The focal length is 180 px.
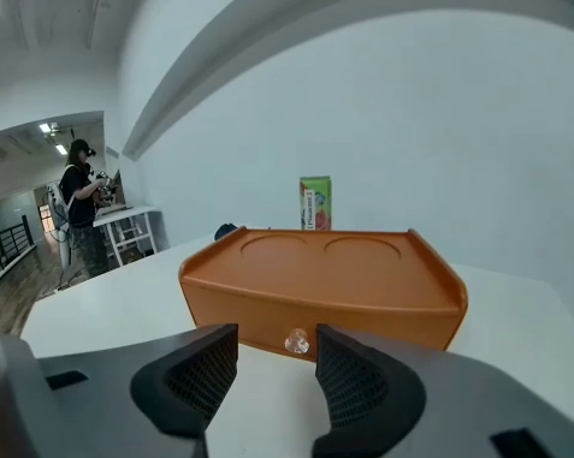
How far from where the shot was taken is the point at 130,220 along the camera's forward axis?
59.95 inches

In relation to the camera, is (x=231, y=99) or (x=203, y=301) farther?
(x=231, y=99)

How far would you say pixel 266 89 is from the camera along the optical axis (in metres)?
0.543

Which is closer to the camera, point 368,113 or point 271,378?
point 271,378

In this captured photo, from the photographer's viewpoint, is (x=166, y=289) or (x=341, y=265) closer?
(x=341, y=265)

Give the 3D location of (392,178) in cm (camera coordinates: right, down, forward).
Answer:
(26.5, -12.7, 41.7)

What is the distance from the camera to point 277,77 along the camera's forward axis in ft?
1.655

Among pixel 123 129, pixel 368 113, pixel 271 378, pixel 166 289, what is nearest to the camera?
pixel 271 378

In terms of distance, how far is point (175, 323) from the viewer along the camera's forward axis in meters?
0.194

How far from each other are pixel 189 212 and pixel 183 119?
0.602m

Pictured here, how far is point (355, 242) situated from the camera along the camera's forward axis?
8.43 inches

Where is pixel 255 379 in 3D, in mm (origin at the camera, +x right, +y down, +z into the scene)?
(-27, 138, 135)

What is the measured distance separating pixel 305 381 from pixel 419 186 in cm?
45.9

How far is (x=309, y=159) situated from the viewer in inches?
21.17

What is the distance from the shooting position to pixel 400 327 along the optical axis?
0.112 meters

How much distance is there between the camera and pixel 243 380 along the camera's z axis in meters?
0.134

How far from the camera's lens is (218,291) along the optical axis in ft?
0.483

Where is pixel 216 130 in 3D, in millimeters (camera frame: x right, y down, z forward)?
(-325, -464, 757)

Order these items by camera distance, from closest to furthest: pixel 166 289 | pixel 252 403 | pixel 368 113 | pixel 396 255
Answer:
pixel 252 403 < pixel 396 255 < pixel 166 289 < pixel 368 113

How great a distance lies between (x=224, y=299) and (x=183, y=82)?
3.793 feet

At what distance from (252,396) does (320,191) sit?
11.45 inches

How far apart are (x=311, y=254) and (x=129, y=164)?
9.500ft

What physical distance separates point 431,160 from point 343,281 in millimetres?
405
